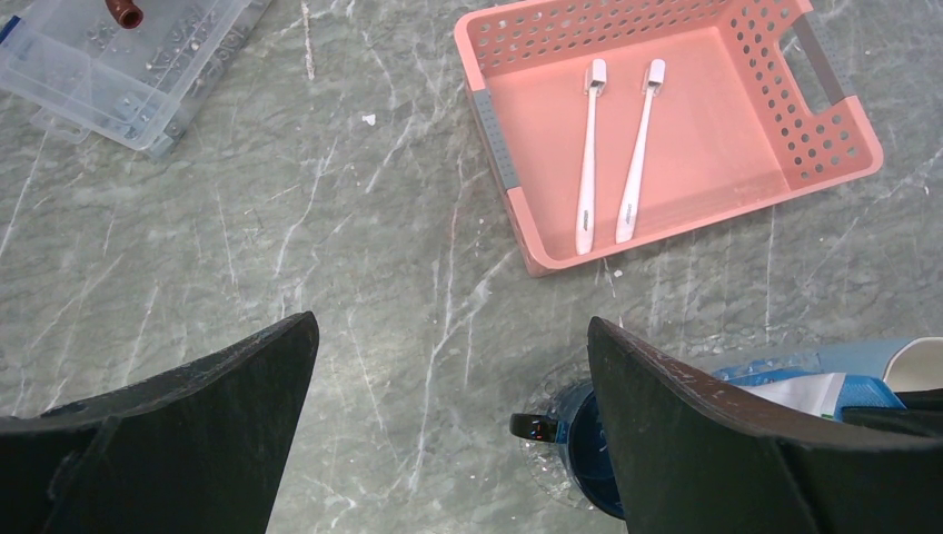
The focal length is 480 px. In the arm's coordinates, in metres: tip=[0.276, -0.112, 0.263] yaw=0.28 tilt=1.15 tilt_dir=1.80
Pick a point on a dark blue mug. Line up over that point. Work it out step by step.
Dark blue mug: pixel (571, 425)
Spot straight below the gripper: (429, 368)
Error right in the image ≈ 0.089 m
Error up in the image ≈ -0.039 m
Image right, in the arm's axes = (cos(yaw), sin(yaw)) = (cos(0.28), sin(0.28)) = (0.961, 0.276)
Image up, in the arm's axes = (-sin(yaw), cos(yaw)) = (-0.276, 0.961)
Move = error right × image right + error up × image up = 0.089 × (0.961, 0.276) + (-0.039) × (-0.276, 0.961) = (0.096, -0.013) m
Target = tip + move = (0.276, -0.112) + (0.096, -0.013) = (0.372, -0.125) m
Distance to move = √(0.096² + (-0.013)²) = 0.097 m
Already lined up (within 0.02 m)? 0.097 ≥ 0.02, so no
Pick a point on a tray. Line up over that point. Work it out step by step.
Tray: pixel (744, 152)
Spot straight below the gripper: (429, 368)
Error right in the image ≈ 0.290 m
Error up in the image ≈ 0.205 m
Image right, in the arm's axes = (cos(yaw), sin(yaw)) = (cos(0.28), sin(0.28)) = (0.961, 0.276)
Image up, in the arm's axes = (-sin(yaw), cos(yaw)) = (-0.276, 0.961)
Move = error right × image right + error up × image up = 0.290 × (0.961, 0.276) + 0.205 × (-0.276, 0.961) = (0.222, 0.277) m
Target = tip + move = (0.276, -0.112) + (0.222, 0.277) = (0.498, 0.165) m
Distance to move = √(0.222² + 0.277²) = 0.355 m
Already lined up (within 0.02 m)? 0.355 ≥ 0.02, so no
